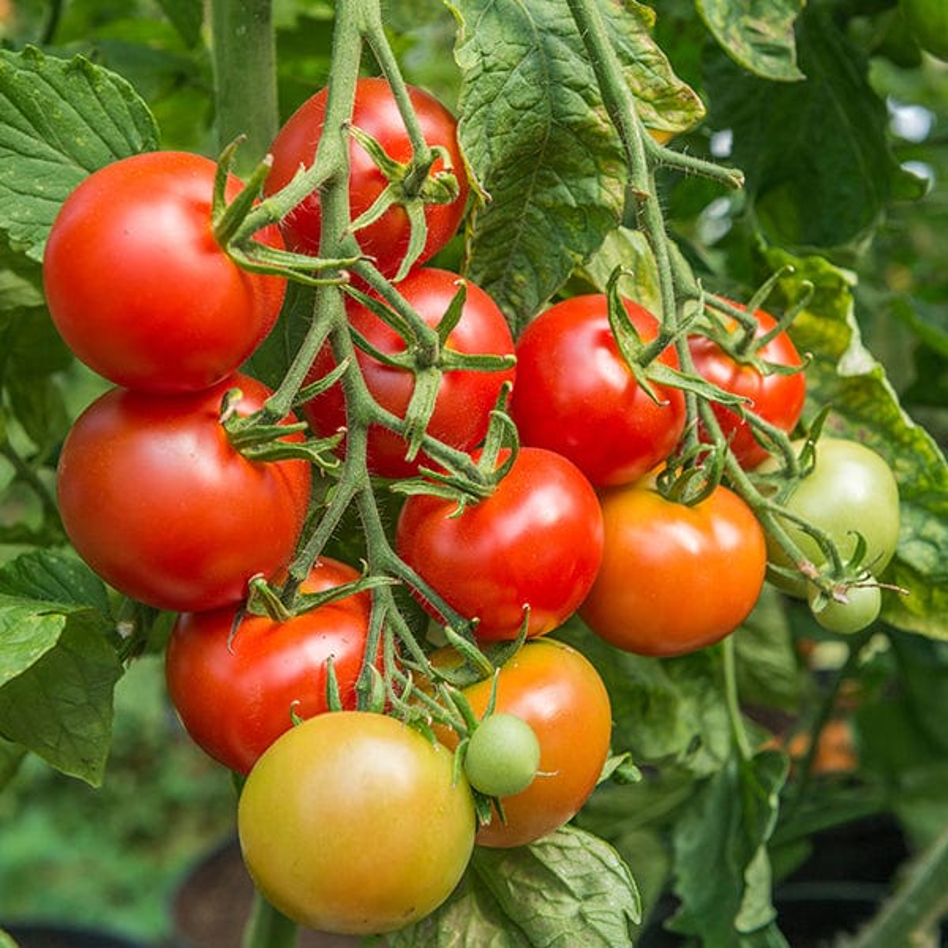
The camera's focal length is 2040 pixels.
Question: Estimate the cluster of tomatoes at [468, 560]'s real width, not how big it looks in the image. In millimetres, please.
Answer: Roughly 190 mm

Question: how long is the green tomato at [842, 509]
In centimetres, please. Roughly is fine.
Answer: Roughly 5 cm

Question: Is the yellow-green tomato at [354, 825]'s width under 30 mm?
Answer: No

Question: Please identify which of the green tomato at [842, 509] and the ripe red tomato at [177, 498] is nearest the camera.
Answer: The ripe red tomato

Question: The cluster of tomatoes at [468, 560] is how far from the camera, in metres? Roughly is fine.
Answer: Roughly 0.55 m

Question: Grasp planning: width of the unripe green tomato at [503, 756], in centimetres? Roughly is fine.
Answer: Roughly 2 cm

